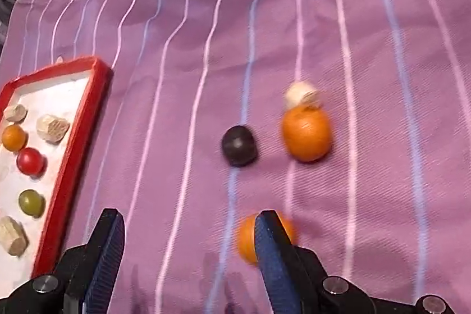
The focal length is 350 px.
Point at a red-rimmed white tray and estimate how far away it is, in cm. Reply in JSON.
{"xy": [79, 145], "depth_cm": 31.9}
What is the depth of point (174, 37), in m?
0.342
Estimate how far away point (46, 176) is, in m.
0.350
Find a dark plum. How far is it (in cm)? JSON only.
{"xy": [238, 145], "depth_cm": 23.5}
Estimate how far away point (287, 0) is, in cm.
29.5
